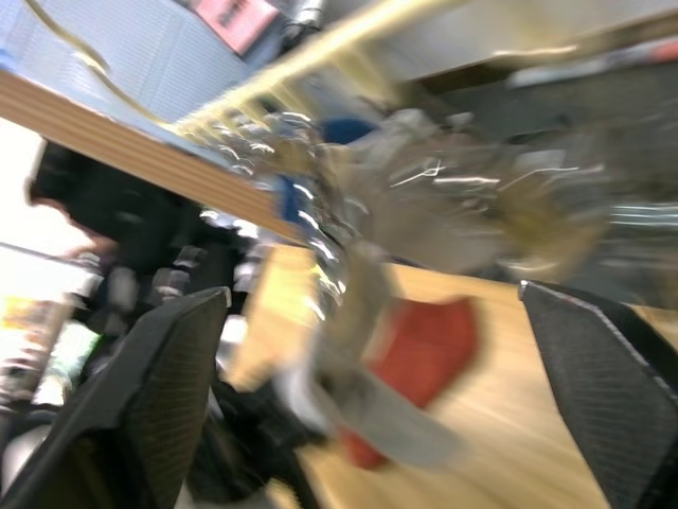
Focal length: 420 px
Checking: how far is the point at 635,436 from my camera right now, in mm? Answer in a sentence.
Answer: Relative to the camera, the point at 635,436 sits at a depth of 64 millimetres.
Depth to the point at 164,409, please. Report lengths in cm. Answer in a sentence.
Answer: The depth of the point at 164,409 is 6.8 centimetres.
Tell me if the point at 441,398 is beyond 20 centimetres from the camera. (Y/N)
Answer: Y
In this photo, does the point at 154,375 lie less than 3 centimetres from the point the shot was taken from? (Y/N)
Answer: N
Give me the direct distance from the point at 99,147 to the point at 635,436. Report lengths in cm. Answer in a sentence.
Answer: Going straight from the point at 99,147 to the point at 635,436 covers 52.7 centimetres.
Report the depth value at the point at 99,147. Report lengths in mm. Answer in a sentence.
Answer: The z-distance from the camera to the point at 99,147 is 459 millimetres.
